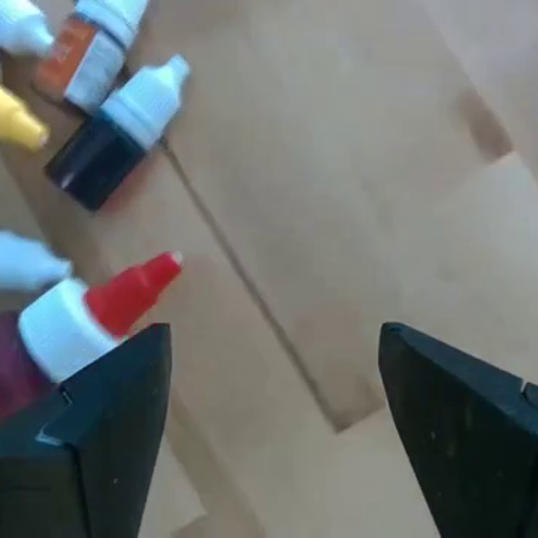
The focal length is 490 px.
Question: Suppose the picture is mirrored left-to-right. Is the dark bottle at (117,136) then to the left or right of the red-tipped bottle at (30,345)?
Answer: Left.

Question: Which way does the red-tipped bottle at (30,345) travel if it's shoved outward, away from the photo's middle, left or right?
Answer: Left.

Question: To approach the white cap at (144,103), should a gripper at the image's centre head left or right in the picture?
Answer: Left.

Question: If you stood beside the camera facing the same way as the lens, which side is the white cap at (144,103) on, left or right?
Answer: Left.

